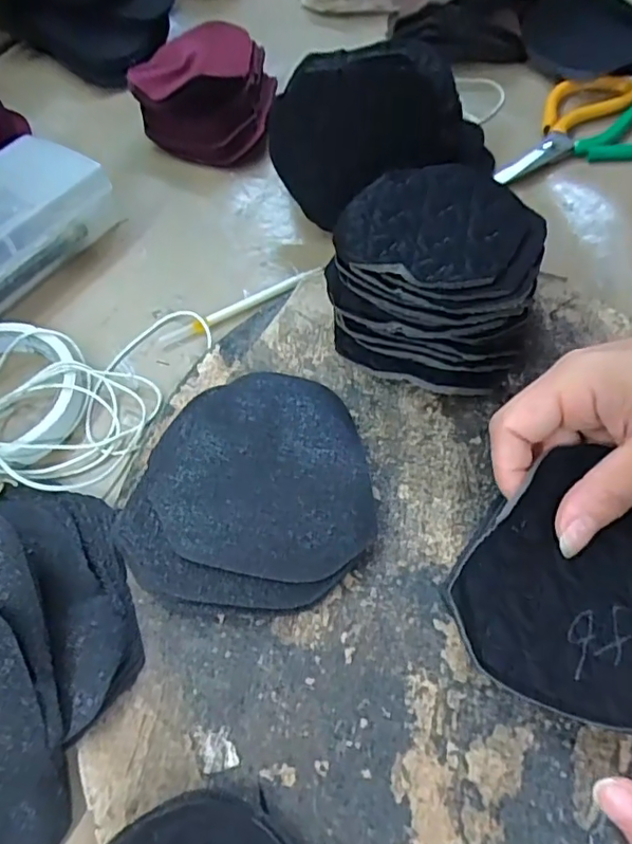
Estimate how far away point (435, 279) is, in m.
0.284
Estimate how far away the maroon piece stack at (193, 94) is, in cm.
45.2
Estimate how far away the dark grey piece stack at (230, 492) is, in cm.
27.1
